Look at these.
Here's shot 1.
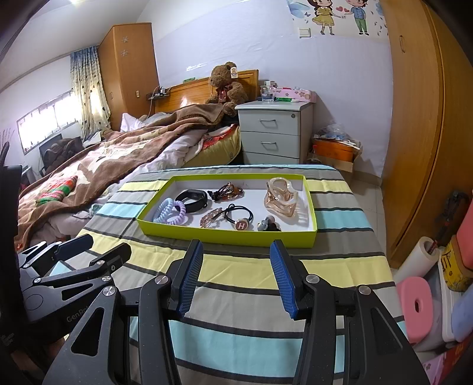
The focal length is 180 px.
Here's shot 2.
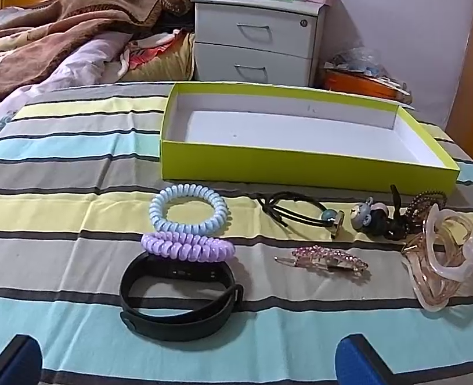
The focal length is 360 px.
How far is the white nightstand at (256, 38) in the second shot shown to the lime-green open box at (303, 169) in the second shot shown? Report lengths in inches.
They're about 35.0 inches apart.
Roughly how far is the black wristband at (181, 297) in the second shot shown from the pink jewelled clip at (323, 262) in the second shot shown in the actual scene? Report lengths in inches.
Estimated: 3.7 inches.
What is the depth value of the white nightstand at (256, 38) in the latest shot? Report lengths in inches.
It's about 41.0 inches away.
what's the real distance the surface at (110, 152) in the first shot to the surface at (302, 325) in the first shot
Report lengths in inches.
It's about 56.0 inches.
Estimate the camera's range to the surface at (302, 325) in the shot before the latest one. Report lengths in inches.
The depth is 5.7 inches.
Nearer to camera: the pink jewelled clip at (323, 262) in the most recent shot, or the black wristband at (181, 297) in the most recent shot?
Closer: the black wristband
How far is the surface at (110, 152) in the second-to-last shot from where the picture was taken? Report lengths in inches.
I'd estimate 42.0 inches.
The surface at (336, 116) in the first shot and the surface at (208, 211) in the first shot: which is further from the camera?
Probably the surface at (336, 116) in the first shot.
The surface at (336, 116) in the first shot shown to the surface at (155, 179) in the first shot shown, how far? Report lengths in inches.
Roughly 49.9 inches.
